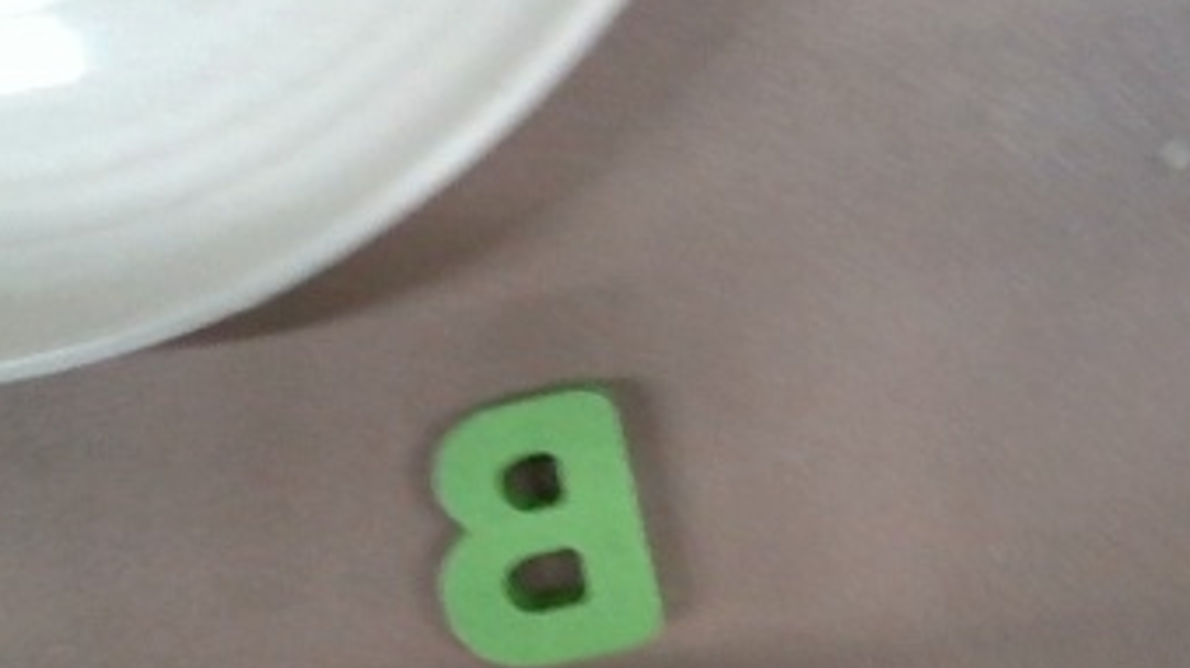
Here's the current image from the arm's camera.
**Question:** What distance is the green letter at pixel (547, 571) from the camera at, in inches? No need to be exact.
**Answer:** 6 in.

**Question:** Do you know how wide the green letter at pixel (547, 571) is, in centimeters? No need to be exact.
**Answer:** About 2 cm across.

